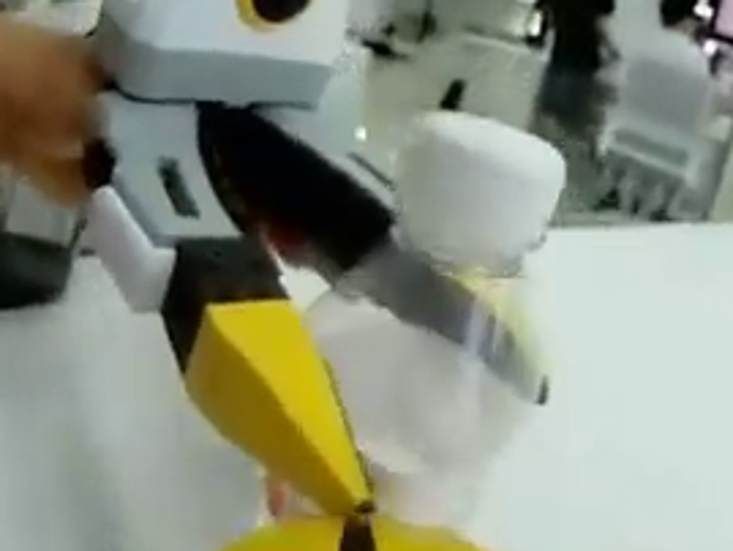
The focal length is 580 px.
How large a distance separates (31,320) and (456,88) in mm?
4707

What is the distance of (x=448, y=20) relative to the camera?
4.63m

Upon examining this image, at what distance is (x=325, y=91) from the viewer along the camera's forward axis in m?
0.19

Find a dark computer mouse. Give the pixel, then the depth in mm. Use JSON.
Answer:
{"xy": [1, 271], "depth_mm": 301}

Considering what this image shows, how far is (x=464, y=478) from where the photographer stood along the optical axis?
5.05 inches

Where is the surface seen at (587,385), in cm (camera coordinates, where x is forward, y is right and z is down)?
(35.6, 14.5, 7.3)

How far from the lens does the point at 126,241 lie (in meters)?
0.13

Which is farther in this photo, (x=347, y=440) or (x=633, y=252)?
(x=633, y=252)

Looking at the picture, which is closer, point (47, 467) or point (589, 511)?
point (47, 467)

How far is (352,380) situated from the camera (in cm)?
12.4

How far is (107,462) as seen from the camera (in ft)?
0.76

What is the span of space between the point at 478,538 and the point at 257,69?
0.21 metres

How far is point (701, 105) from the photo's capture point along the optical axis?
7.457ft

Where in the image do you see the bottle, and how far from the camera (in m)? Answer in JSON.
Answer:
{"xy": [437, 342], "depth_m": 0.119}

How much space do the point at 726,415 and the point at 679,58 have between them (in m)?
2.52

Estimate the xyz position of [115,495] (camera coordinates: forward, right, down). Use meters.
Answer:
(0.217, -0.106, 0.094)

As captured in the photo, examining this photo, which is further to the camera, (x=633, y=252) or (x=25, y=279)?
(x=633, y=252)

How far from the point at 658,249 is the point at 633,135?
7.143ft

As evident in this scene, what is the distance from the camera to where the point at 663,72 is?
232.7 cm
